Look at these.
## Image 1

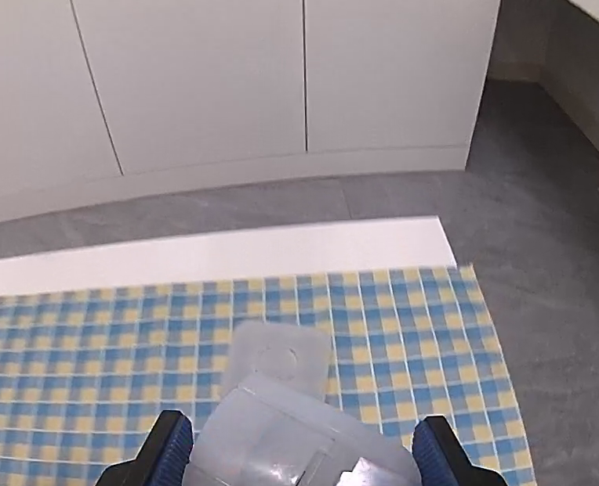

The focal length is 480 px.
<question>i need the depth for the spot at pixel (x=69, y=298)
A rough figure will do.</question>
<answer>44 centimeters</answer>
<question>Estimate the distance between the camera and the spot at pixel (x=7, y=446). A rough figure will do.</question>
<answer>33 centimeters</answer>
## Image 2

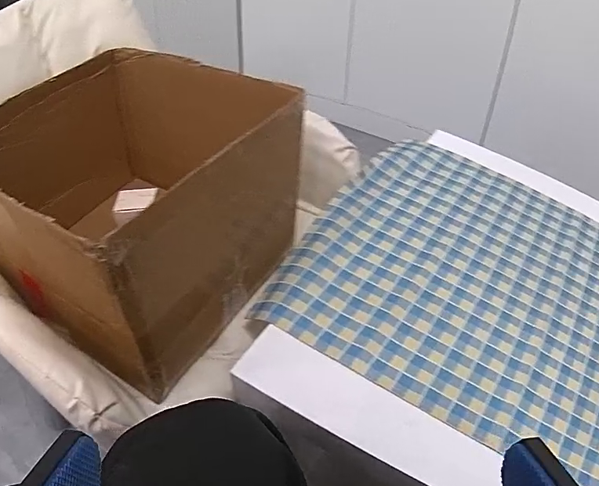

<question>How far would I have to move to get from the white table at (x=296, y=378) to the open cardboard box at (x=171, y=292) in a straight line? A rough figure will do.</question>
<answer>14 centimeters</answer>
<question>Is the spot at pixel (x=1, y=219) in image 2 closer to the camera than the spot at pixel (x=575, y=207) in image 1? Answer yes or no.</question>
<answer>Yes</answer>
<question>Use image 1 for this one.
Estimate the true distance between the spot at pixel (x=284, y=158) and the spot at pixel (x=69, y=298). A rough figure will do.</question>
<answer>82 centimeters</answer>
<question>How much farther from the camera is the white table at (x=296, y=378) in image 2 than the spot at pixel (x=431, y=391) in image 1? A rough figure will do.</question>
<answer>7 centimeters</answer>
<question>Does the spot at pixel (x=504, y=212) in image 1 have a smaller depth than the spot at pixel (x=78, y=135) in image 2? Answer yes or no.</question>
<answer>No</answer>
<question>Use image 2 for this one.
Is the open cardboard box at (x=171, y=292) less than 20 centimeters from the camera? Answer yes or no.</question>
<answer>No</answer>
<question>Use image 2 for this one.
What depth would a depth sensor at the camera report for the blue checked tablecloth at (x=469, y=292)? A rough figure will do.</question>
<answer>51 centimeters</answer>
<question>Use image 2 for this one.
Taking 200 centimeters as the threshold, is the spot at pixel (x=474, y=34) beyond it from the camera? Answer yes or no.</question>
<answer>No</answer>
